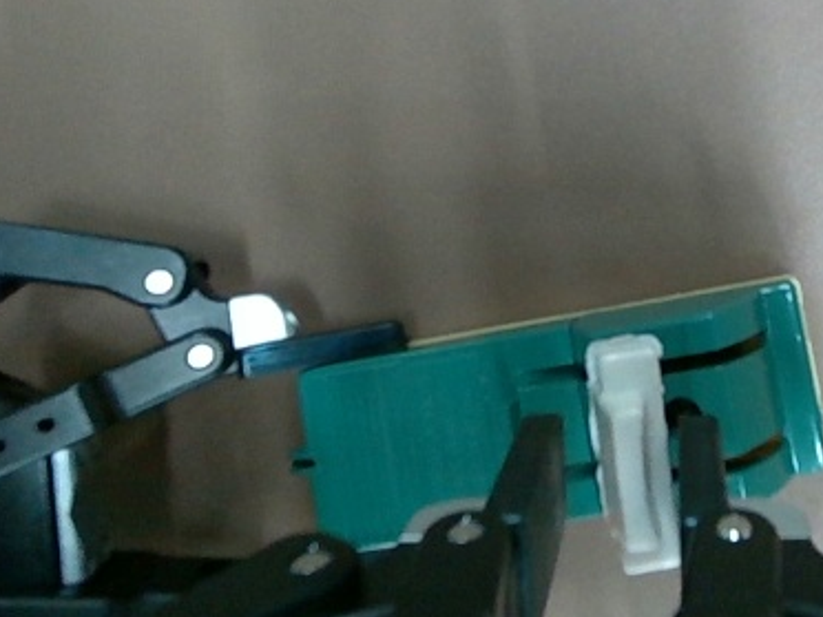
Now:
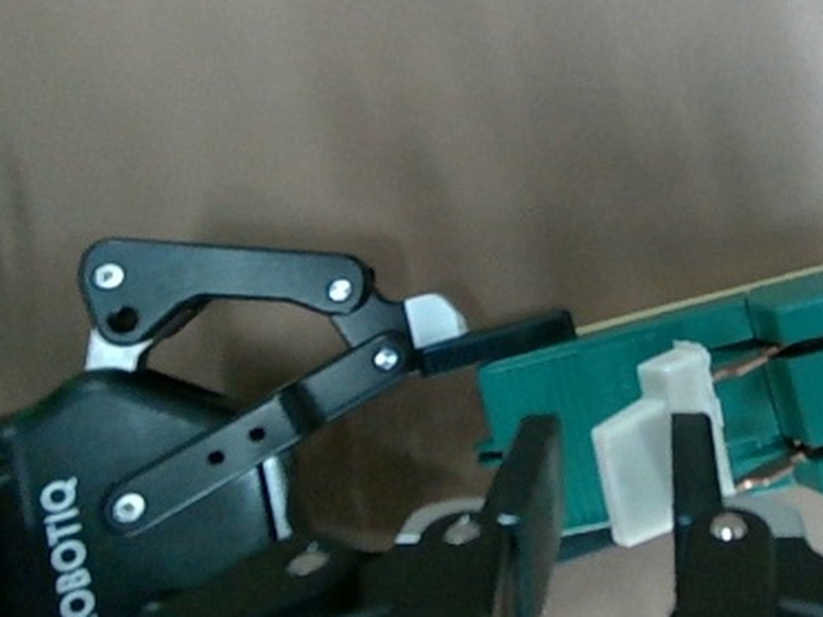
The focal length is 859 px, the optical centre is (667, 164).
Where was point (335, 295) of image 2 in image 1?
[153, 287]
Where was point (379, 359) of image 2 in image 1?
[192, 356]
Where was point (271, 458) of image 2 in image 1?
[60, 451]
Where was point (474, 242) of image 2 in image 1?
[321, 245]
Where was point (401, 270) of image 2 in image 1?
[243, 268]
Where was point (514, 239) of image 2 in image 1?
[361, 246]
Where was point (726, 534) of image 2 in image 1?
on the gripper
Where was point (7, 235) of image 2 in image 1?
out of view
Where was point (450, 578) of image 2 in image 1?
on the gripper
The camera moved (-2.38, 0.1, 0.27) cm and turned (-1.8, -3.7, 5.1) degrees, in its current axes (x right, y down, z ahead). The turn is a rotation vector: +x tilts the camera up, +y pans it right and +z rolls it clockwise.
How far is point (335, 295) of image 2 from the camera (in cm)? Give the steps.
In image 1: (153, 287)
Lens distortion: small
Without the rotation = (153, 287) rotated by (1.8, 3.7, -5.1) degrees = (239, 297)
Shift in x = 239 - 335 = -96 px
Pixels from centre = 239 - 667 = -428 px
Depth = (focal length * move right - pixels from centre * move ahead) / shift = (859 * (-2.38) - (-428) * 0.27) / (-96) = (-2044.42 - (-115.56)) / (-96) = -1928.86 / (-96) = 20.1 cm
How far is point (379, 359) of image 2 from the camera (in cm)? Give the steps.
In image 1: (192, 356)
Lens distortion: small
Without the rotation = (192, 356) rotated by (1.8, 3.7, -5.1) degrees = (282, 360)
Shift in x = 282 - 379 = -97 px
Pixels from centre = 282 - 667 = -385 px
Depth = (focal length * move right - pixels from centre * move ahead) / shift = (859 * (-2.38) - (-385) * 0.27) / (-97) = (-2044.42 - (-103.95)) / (-97) = -1940.47 / (-97) = 20.0 cm
